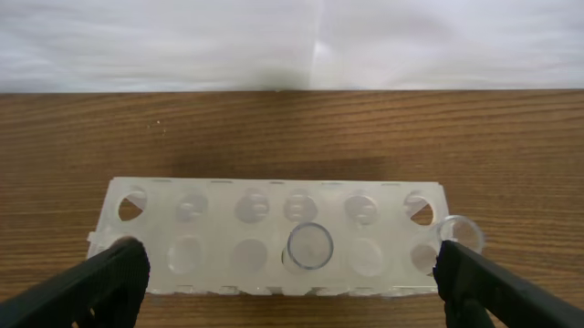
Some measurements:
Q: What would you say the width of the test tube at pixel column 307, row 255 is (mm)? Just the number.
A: 22
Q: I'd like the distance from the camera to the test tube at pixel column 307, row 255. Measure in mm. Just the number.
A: 146
